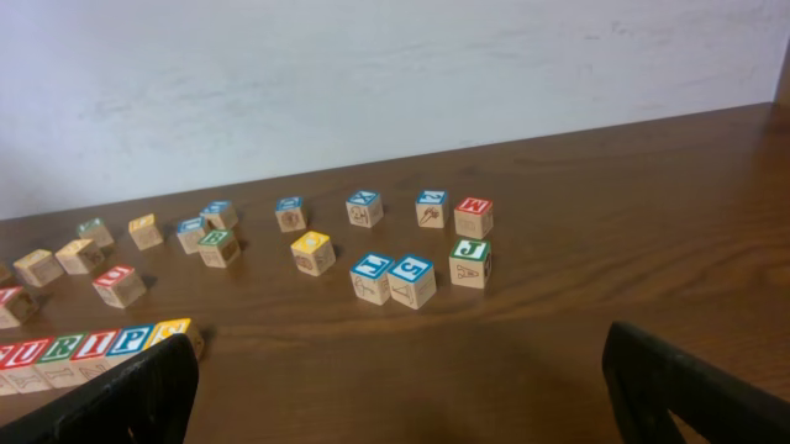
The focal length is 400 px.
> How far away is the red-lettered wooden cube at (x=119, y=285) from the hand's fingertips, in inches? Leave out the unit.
15.9
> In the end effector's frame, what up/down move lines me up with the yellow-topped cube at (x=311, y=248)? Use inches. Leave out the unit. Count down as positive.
+4.5
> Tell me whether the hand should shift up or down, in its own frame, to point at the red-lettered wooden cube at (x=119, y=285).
down
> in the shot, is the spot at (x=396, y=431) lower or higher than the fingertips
lower
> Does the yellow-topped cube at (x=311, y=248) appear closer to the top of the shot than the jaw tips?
yes
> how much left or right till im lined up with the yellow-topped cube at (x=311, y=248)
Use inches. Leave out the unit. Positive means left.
+3.1
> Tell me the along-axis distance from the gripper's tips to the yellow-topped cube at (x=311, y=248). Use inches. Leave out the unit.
10.6
